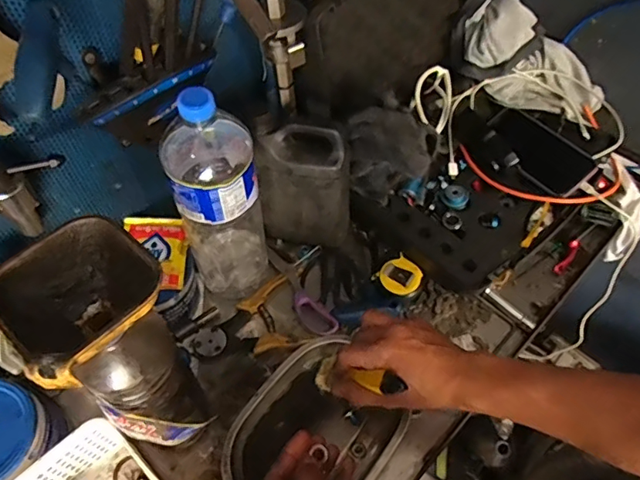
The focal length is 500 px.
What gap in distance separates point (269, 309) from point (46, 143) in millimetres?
328

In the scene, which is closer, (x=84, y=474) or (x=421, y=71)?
(x=84, y=474)

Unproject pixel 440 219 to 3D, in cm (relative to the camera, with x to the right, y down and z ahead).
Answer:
(15.9, -2.7, 66.1)

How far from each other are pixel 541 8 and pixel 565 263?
63.1cm

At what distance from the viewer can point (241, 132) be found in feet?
1.618

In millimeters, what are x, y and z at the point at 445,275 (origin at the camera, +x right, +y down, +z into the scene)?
(156, 44, 626)

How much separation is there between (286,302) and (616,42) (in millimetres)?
608

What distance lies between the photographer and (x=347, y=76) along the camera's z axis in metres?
0.645

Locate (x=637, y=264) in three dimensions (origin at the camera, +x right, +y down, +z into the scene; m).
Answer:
(0.565, 0.043, 0.891)

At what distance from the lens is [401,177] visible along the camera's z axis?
0.669m

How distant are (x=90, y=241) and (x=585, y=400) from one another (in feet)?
1.369

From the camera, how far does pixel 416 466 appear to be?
1.773 ft

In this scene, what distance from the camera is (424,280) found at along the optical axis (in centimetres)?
65.5

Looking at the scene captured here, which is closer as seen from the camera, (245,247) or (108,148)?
(108,148)

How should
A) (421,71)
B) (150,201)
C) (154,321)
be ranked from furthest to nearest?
(421,71) > (150,201) > (154,321)

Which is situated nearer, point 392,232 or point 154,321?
point 154,321

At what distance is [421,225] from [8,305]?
0.478 m

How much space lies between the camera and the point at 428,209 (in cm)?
68.0

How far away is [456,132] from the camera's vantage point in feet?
2.359

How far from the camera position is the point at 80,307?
35.2 centimetres

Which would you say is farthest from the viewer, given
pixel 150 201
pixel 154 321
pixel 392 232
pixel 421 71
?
pixel 421 71

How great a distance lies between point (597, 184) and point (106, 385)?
27.60 inches

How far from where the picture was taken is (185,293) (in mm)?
600
